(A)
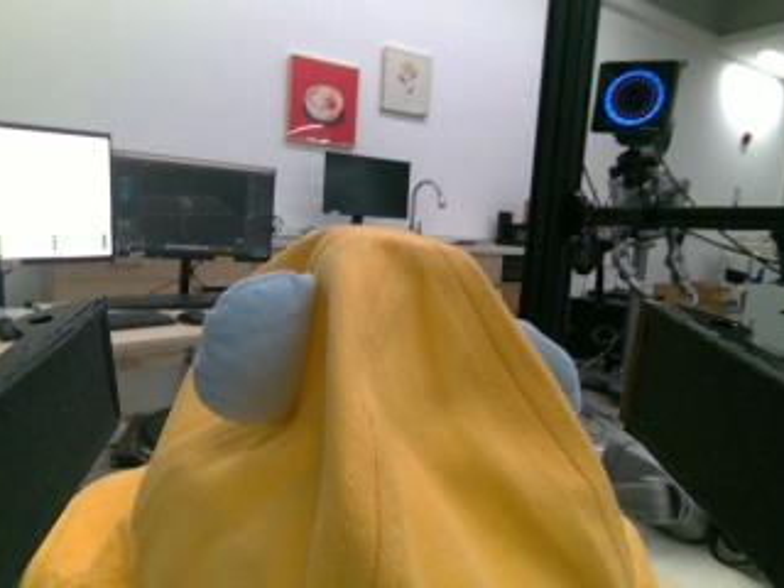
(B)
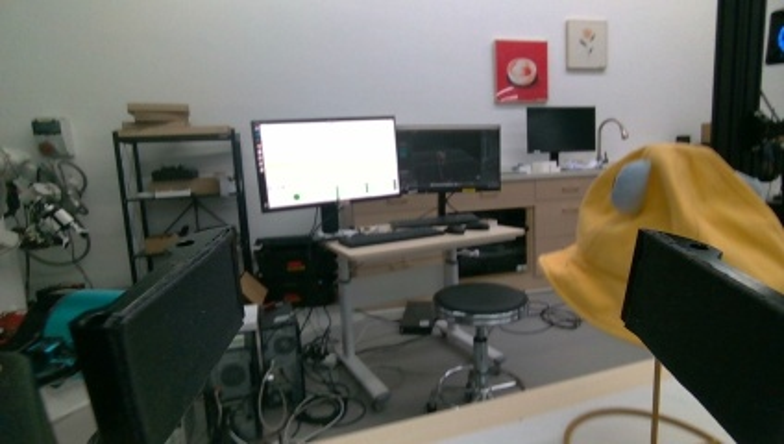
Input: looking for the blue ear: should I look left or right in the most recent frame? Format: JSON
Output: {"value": "right"}
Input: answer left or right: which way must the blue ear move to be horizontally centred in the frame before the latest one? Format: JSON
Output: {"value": "right"}
